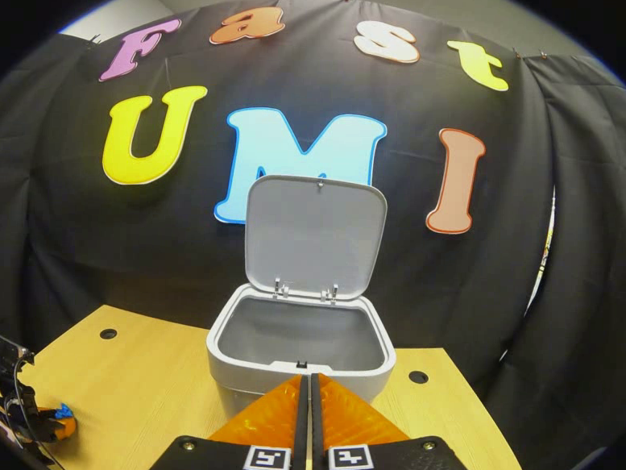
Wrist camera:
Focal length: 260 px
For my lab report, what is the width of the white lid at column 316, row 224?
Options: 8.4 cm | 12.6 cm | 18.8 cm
18.8 cm
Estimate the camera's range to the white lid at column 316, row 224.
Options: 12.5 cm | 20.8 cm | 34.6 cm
34.6 cm
